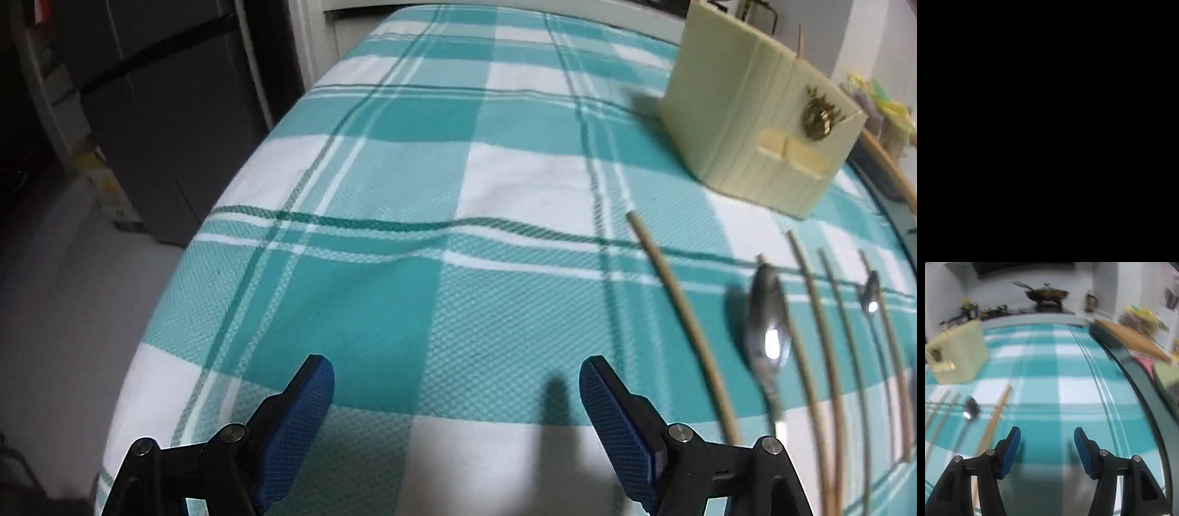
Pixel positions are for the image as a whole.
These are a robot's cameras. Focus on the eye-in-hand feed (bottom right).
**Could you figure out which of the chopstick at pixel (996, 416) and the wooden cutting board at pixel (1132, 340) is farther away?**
wooden cutting board

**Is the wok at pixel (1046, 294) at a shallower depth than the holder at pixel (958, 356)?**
No.

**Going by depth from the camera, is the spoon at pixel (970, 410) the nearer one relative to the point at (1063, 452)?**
No.

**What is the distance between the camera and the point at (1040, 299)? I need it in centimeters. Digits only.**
64.4

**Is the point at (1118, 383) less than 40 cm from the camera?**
Yes.

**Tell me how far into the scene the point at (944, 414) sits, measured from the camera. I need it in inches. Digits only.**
6.5

